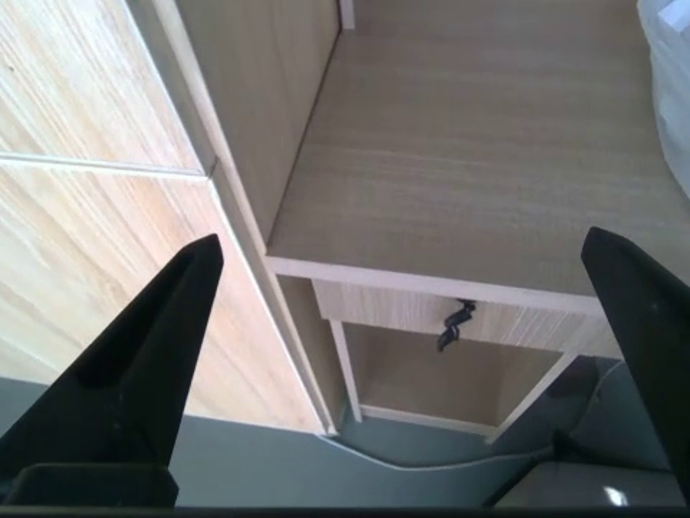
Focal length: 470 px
As for the spot at (5, 397) and the spot at (657, 325), the farther away is the spot at (5, 397).
Looking through the camera, the black handle at (452, 324) is about thirty-eight centimetres away.
The distance between the lens and the spot at (59, 248) is thirty-eight centimetres.
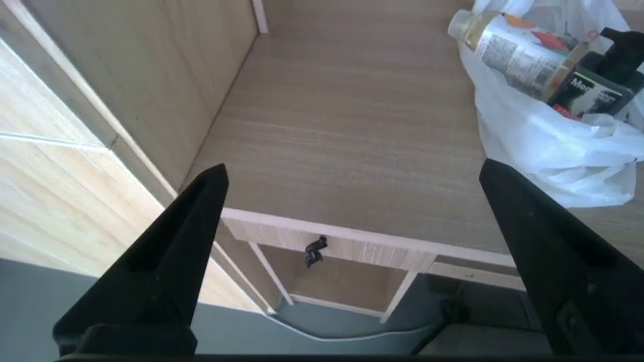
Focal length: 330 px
As for the bag at (565, 141) and the spot at (92, 28), the farther away is the bag at (565, 141).
Looking through the camera, the spot at (410, 163) is about thirty-seven centimetres away.
The distance between the lens and the spot at (472, 268) is forty centimetres.
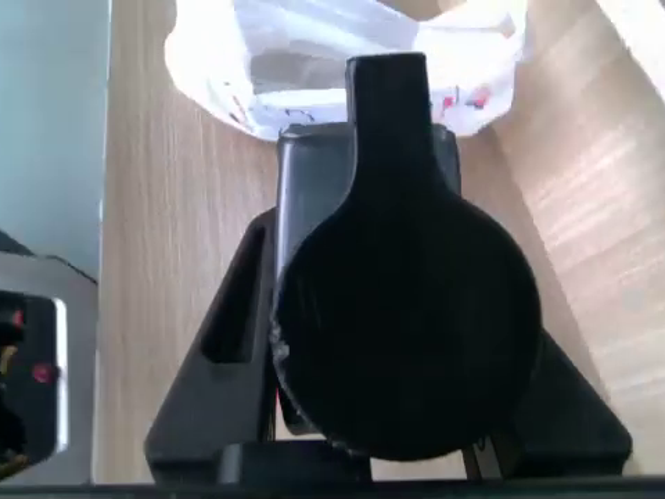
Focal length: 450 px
As for the spot at (552, 286) and the spot at (208, 144), the farther away is the spot at (552, 286).
Looking through the camera, the spot at (238, 193) is about thirty-seven centimetres away.
The distance between the lens and the spot at (232, 200) is thirty-six centimetres.
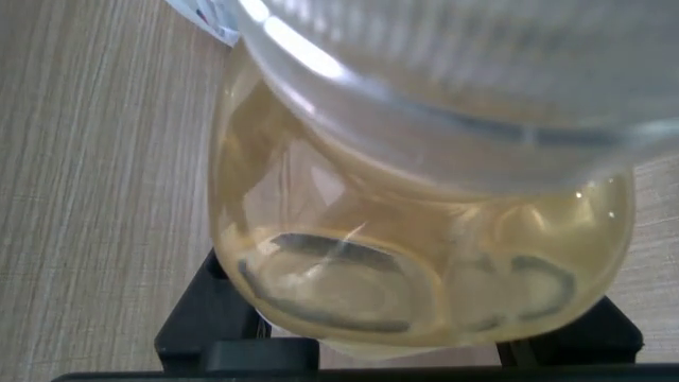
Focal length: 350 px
Looking through the camera, the spot at (642, 202) is about twenty-six centimetres away.
The distance between the lens and the spot at (666, 300) is twenty-four centimetres.
